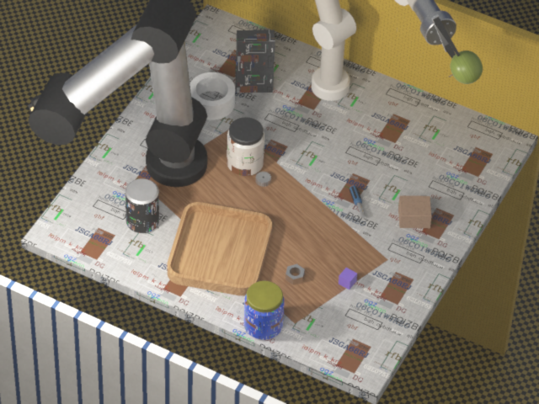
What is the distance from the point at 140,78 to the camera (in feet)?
21.841

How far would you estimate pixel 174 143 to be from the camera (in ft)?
16.959

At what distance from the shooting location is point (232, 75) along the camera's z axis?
5.506m

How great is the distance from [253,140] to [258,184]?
122 mm

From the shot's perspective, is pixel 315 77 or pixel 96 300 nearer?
pixel 315 77

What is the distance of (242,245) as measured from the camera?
516.3cm

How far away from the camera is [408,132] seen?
540.3 centimetres

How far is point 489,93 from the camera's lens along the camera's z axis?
5.389m

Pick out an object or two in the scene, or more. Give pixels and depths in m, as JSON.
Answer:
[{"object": "jar", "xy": [264, 310], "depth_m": 4.918}, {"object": "box", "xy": [254, 61], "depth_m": 5.387}]

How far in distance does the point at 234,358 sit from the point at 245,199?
0.870m

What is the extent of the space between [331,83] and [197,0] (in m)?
1.510

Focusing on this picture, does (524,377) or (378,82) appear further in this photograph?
(524,377)

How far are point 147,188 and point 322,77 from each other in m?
0.567

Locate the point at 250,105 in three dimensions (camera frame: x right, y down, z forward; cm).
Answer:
(-4.5, -22.7, 544.4)

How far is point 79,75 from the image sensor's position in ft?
16.373

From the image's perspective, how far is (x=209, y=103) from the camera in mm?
5378

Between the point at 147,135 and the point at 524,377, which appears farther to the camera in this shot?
the point at 524,377

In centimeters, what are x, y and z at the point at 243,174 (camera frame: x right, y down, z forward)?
(-5.9, -6.2, 529.0)
